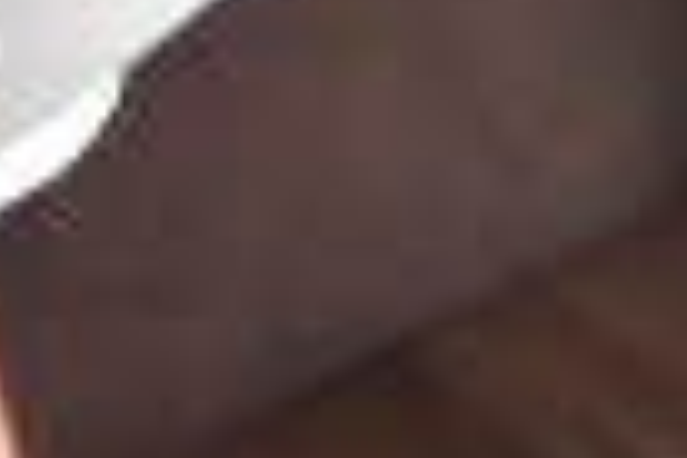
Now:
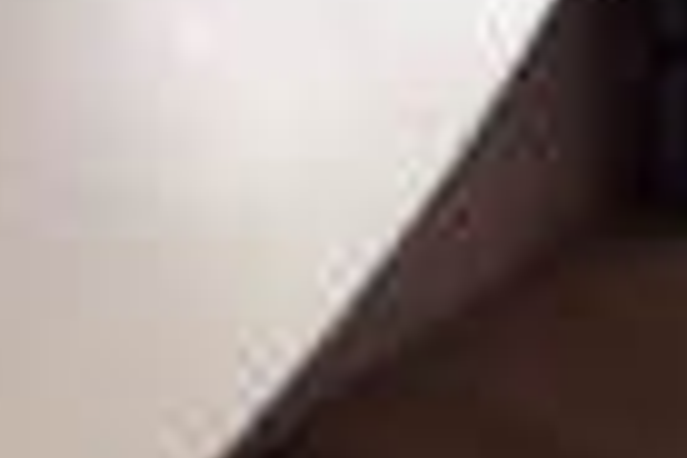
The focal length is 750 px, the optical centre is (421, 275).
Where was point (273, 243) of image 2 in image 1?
out of view
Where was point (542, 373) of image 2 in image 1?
[641, 303]
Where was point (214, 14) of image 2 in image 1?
out of view
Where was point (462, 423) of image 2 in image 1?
[556, 340]
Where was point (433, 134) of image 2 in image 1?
out of view
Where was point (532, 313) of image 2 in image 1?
[646, 257]
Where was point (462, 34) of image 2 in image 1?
out of view
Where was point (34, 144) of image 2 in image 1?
out of view
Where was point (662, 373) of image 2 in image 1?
out of view
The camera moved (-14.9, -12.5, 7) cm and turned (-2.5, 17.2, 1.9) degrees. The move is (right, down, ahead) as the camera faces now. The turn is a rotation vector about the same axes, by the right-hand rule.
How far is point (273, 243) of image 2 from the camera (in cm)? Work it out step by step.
In image 1: out of view, so can't triangulate
Depth by eye ≈ 15.9 cm
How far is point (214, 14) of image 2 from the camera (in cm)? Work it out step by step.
In image 1: out of view, so can't triangulate
Depth by eye ≈ 13.2 cm
